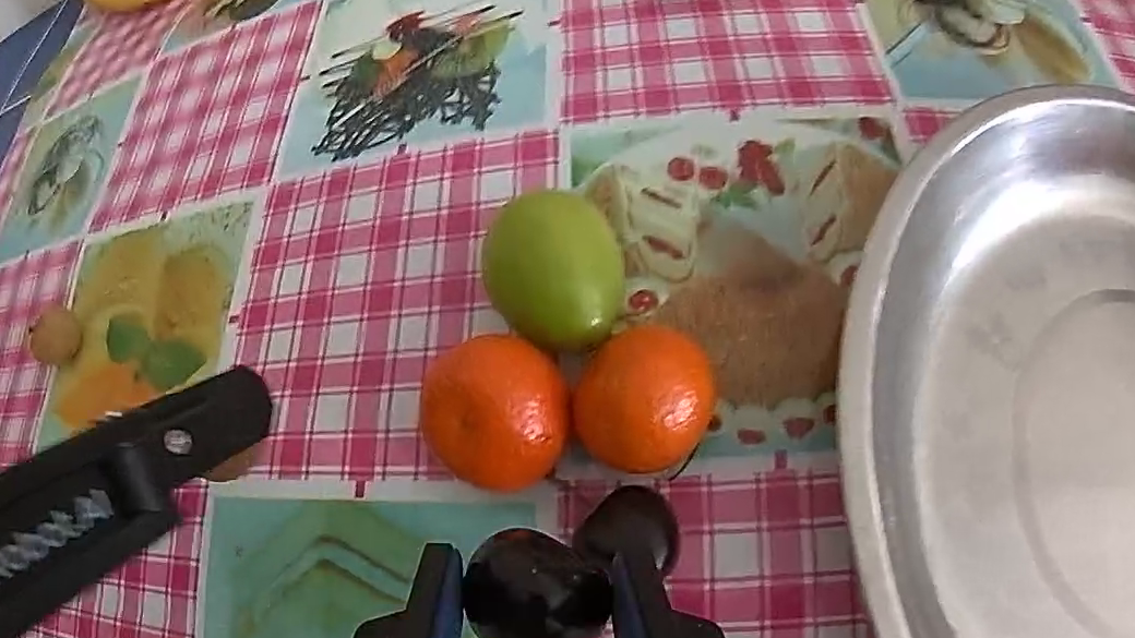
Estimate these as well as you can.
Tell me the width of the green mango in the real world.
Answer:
3.9 centimeters
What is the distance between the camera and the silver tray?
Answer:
16.6 centimeters
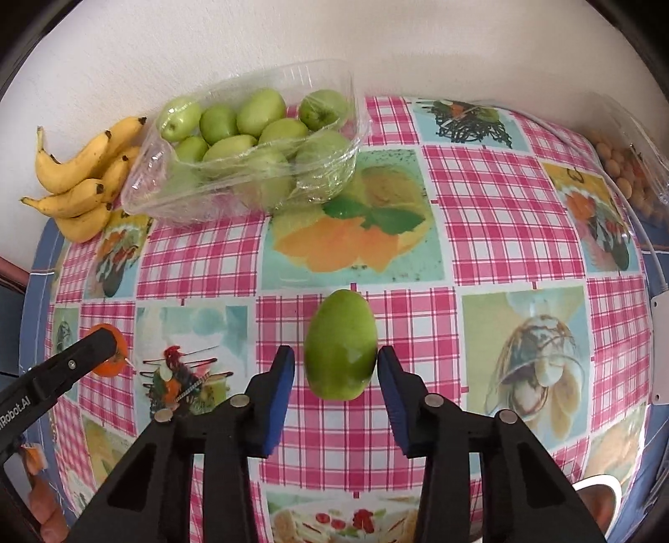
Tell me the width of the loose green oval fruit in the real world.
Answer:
3.5 centimeters
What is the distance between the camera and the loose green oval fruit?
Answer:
11.2 centimeters
